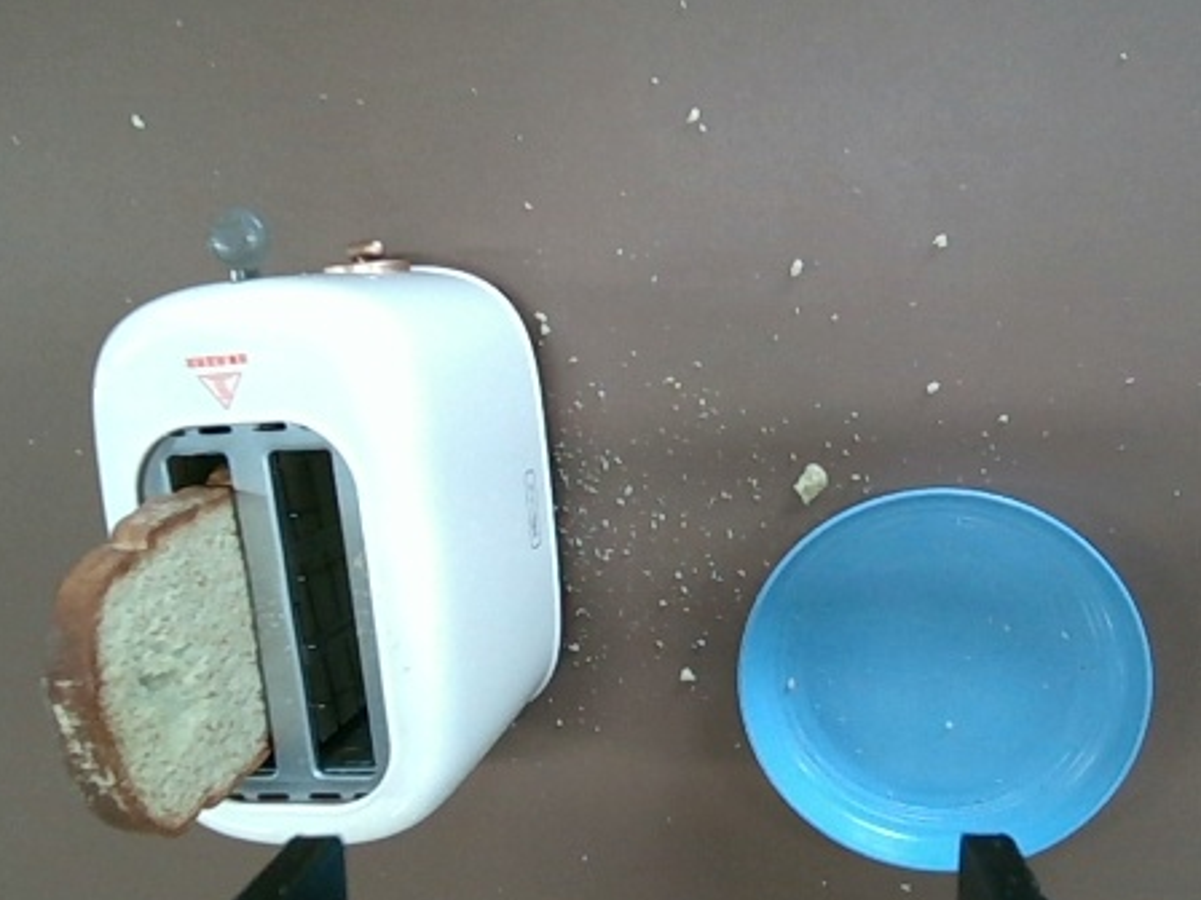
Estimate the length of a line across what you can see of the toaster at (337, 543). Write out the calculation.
Physical span: about 21.3 cm
Edge pixels: (295, 278), (383, 833)
Span in pixels = sqrt((383 - 295)^2 + (833 - 278)^2) = 562 px
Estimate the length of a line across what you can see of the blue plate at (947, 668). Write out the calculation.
Physical span: about 19.7 cm
Edge pixels: (743, 718), (1145, 637)
Span in pixels = sqrt((1145 - 743)^2 + (718 - 637)^2) = 410 px
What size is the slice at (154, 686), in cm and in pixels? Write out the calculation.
Physical span: about 10.8 cm
Edge pixels: (131, 515), (174, 833)
Span in pixels = sqrt((174 - 131)^2 + (833 - 515)^2) = 321 px
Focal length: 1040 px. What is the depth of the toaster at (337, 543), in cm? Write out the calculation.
Distance = focal length * physical span / span in pixels = 1040 * 21.3 / 562 = 39.4 cm
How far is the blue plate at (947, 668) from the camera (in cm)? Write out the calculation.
Distance = focal length * physical span / span in pixels = 1040 * 19.7 / 410 = 50.0 cm
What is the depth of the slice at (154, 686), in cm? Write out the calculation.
Distance = focal length * physical span / span in pixels = 1040 * 10.8 / 321 = 35.0 cm
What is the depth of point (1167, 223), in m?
0.473
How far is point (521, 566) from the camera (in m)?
0.475
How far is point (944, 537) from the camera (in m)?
0.503
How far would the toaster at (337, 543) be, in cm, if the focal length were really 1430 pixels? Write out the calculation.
Distance = focal length * physical span / span in pixels = 1430 * 21.3 / 562 = 54.2 cm
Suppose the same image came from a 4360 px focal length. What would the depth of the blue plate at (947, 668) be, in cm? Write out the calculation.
Distance = focal length * physical span / span in pixels = 4360 * 19.7 / 410 = 209.5 cm
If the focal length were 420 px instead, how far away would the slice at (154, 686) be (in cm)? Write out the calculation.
Distance = focal length * physical span / span in pixels = 420 * 10.8 / 321 = 14.1 cm
